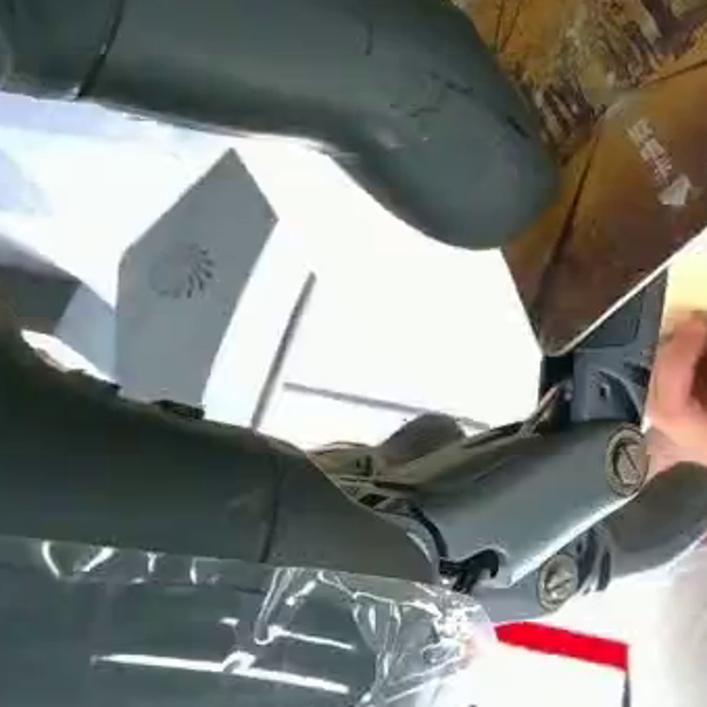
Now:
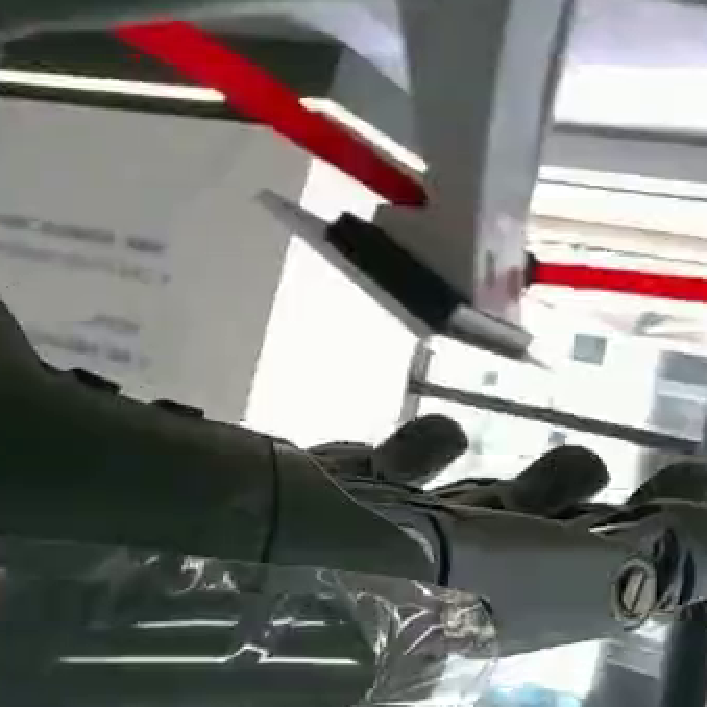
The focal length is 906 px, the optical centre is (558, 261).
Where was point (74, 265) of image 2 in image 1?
out of view
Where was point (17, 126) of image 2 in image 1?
out of view
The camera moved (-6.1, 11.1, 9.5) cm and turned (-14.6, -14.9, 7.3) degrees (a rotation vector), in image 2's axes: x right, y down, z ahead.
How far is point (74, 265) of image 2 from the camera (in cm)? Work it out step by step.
Same point in image 1: out of view, so can't triangulate
Estimated depth ≈ 320.8 cm
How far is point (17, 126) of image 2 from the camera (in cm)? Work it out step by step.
Same point in image 1: out of view, so can't triangulate
Estimated depth ≈ 339.1 cm
